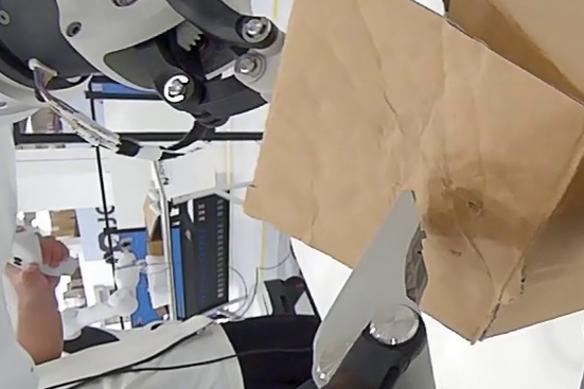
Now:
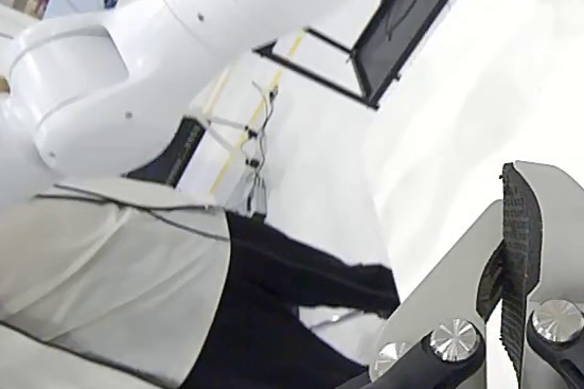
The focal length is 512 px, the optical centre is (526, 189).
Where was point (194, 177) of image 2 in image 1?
[241, 249]
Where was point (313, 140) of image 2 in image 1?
hidden
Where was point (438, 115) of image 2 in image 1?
hidden
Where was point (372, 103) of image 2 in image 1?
hidden
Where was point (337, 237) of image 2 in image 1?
hidden
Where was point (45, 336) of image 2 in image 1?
out of view
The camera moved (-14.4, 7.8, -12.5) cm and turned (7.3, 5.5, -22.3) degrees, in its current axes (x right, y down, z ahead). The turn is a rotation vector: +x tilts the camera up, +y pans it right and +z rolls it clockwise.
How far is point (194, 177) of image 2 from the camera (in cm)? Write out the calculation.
Same point in image 1: (241, 249)
Lens distortion: small
Without the rotation = (241, 249) rotated by (-7.3, -5.5, 22.3) degrees = (156, 189)
Disparity in x = 156 - 194 = -38 px
Pixels from centre = 156 - 526 = -370 px
Depth = (focal length * move right - pixels from centre * move ahead) / disparity = (512 * (-14.4) - (-370) * (-12.5)) / (-38) = (-7372.8 - 4625) / (-38) = -11997.8 / (-38) = 315.7 cm
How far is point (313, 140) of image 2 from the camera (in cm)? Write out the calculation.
Same point in image 1: hidden, so can't triangulate
Depth: about 253.3 cm
